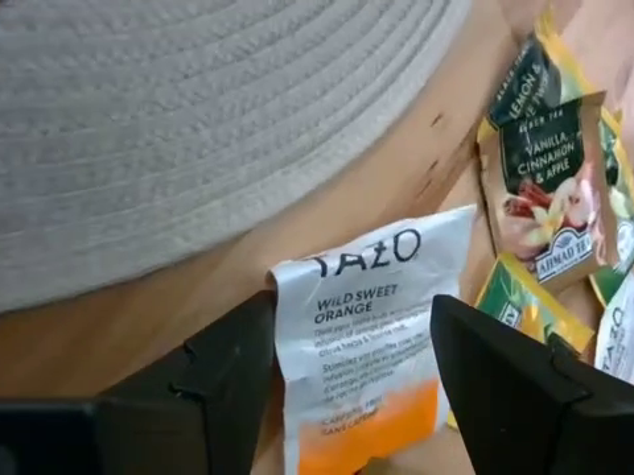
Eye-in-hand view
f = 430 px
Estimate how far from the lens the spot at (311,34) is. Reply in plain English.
I'd say 4.4 inches.
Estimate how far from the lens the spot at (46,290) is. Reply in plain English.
I'd say 3.3 inches.
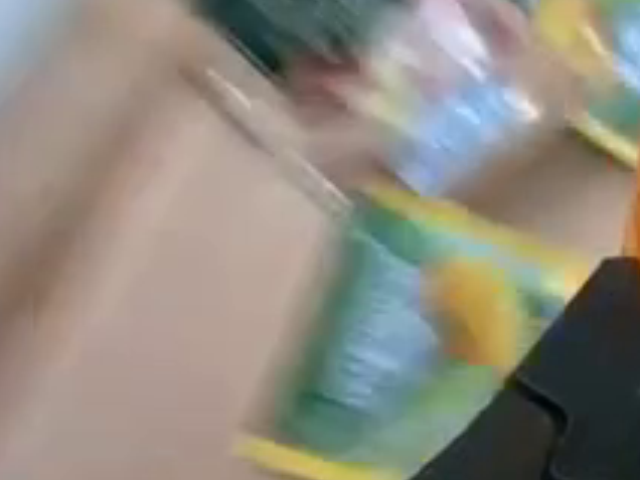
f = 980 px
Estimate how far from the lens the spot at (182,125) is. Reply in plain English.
I'd say 9.0 inches.
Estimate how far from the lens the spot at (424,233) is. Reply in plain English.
I'd say 8.8 inches.
